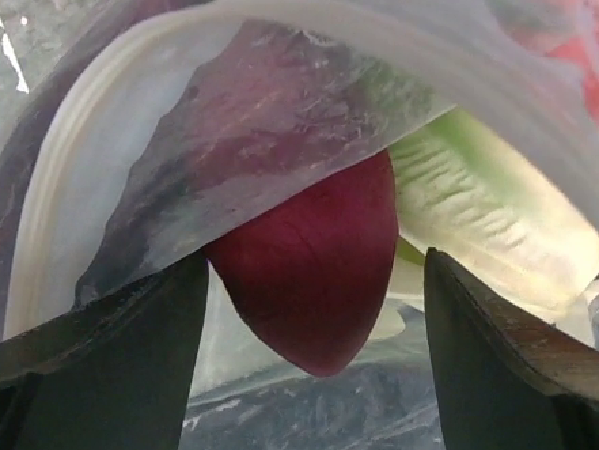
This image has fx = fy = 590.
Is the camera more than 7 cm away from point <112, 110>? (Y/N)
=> Y
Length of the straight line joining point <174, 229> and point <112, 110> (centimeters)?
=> My estimate is 2.7 cm.
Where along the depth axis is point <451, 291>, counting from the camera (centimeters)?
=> It's 11.3 cm away.
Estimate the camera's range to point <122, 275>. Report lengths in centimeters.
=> The camera is 12.8 cm from point <122, 275>.
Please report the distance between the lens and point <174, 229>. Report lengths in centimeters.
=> Around 12.6 cm.
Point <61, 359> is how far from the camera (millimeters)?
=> I'd say 80 mm.
